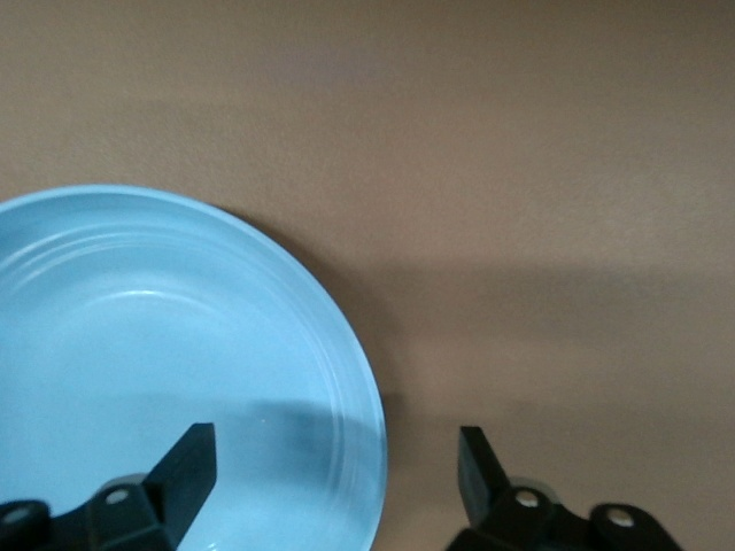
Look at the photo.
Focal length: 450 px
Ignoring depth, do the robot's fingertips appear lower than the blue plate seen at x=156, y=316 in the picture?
yes
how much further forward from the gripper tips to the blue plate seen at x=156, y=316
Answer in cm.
1.8 cm
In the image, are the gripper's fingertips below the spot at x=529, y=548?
no
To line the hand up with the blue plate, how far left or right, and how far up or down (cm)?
left 7.4 cm / up 4.2 cm
